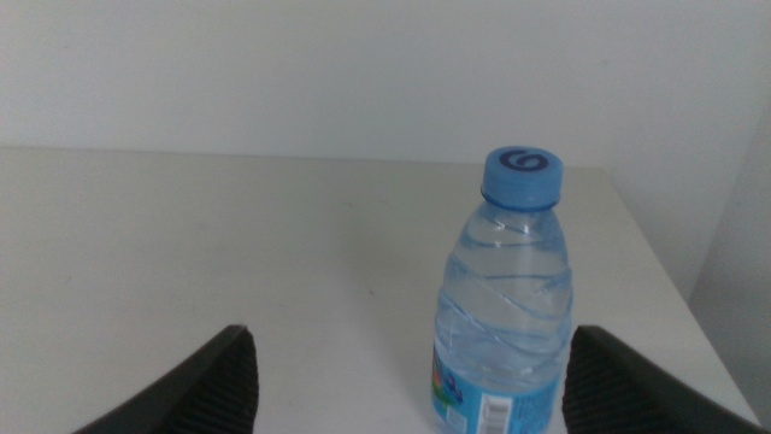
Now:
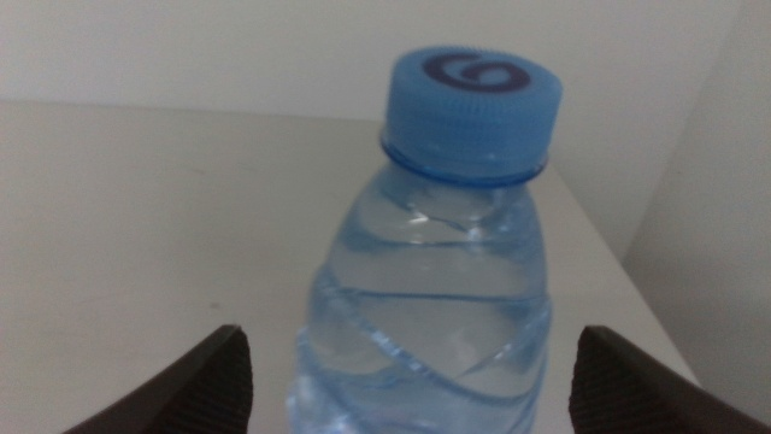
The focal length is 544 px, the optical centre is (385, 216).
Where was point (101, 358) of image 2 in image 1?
[304, 319]
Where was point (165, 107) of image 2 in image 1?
[319, 153]
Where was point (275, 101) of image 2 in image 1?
[398, 146]
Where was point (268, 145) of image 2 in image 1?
[394, 180]
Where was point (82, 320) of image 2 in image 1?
[289, 296]
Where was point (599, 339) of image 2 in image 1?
on the gripper
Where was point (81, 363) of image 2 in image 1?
[292, 322]
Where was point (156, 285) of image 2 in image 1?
[330, 277]
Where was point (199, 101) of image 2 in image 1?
[343, 148]
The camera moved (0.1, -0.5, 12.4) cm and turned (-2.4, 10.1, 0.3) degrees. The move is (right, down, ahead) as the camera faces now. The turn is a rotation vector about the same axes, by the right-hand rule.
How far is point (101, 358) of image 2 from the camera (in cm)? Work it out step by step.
Match in image 1: (304, 319)
Lens distortion: small
Corrected for the turn = (304, 319) rotated by (2.4, -10.1, -0.3) degrees = (204, 300)
Disparity in x = 204 − 101 = 103 px
Pixels from centre = 204 − 385 = -181 px
Depth = (focal length × move right − pixels from centre × move ahead) / disparity = (544 × 0.1 − (-181) × 12.4) / 103 = (54.4 − (-2244.4)) / 103 = 2298.8 / 103 = 22.3 cm
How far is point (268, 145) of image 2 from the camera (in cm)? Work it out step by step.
Match in image 1: (394, 180)
Lens distortion: small
Corrected for the turn = (394, 180) rotated by (2.4, -10.1, -0.3) degrees = (297, 157)
Disparity in x = 297 − 268 = 29 px
Pixels from centre = 297 − 385 = -88 px
Depth = (focal length × move right − pixels from centre × move ahead) / disparity = (544 × 0.1 − (-88) × 12.4) / 29 = (54.4 − (-1091.2)) / 29 = 1145.6 / 29 = 39.5 cm
